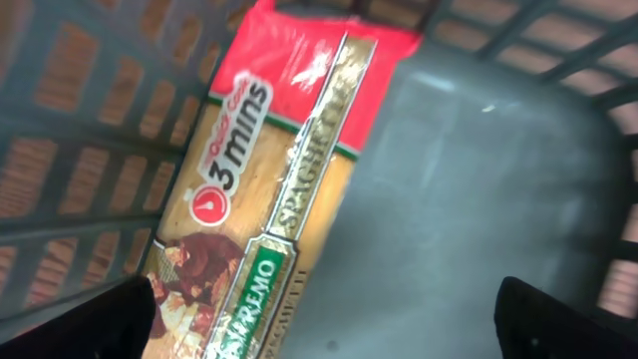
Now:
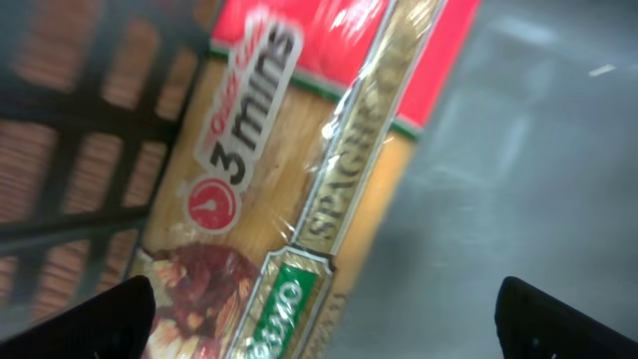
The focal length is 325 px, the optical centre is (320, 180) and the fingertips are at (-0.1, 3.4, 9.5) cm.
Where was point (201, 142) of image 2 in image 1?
[202, 161]
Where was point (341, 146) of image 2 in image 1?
[300, 162]
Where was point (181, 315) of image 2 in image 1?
[186, 287]
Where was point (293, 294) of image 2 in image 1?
[268, 269]
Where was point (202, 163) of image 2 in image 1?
[203, 175]
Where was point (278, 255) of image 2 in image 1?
[257, 240]
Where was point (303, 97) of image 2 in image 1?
[273, 129]
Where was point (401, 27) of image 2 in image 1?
[338, 84]
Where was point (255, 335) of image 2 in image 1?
[240, 301]
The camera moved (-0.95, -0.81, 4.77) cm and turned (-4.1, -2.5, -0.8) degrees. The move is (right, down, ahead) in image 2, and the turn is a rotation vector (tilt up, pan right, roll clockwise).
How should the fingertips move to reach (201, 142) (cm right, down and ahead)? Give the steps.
In image 1: (202, 161)
Lens distortion: small
Corrected for the turn = (202, 161) rotated by (4.1, 2.5, 0.8) degrees = (217, 136)
Disparity in x = 217 - 201 = 16 px
Pixels from centre = 217 - 320 = -103 px
Depth = (focal length × move right - pixels from centre × move ahead) / disparity = (325 × (-0.95) - (-103) × 4.77) / 16 = (-308.75 - (-491.31)) / 16 = 182.56 / 16 = 11.4 cm
Right of the camera = (x - centre x) × depth / focal length = (201 - 320) × 11.4 / 325 = -4.2 cm
Down from the camera = (y - centre y) × depth / focal length = (142 - 180) × 11.4 / 325 = -1.3 cm
Offset = (right, down, depth) - fingertips = (-4.2, -1.3, 11.4) - (-0.1, 3.4, 9.5) = (-4.1, -4.7, 1.9) cm
Is that point where the fingertips would close? no
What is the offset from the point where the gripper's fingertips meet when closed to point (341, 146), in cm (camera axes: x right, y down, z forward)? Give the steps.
In image 1: (300, 162)
Lens distortion: small
Corrected for the turn = (300, 162) rotated by (4.1, 2.5, 0.8) degrees = (315, 138)
Disparity in x = 315 - 341 = -26 px
Pixels from centre = 315 - 320 = -5 px
Depth = (focal length × move right - pixels from centre × move ahead) / disparity = (325 × (-0.95) - (-5) × 4.77) / (-26) = (-308.75 - (-23.85)) / (-26) = -284.9 / (-26) = 11.0 cm
Right of the camera = (x - centre x) × depth / focal length = (341 - 320) × 11.0 / 325 = 0.7 cm
Down from the camera = (y - centre y) × depth / focal length = (146 - 180) × 11.0 / 325 = -1.2 cm
Offset = (right, down, depth) - fingertips = (0.7, -1.2, 11.0) - (-0.1, 3.4, 9.5) = (0.8, -4.6, 1.5) cm
Is that point where the fingertips would close? no
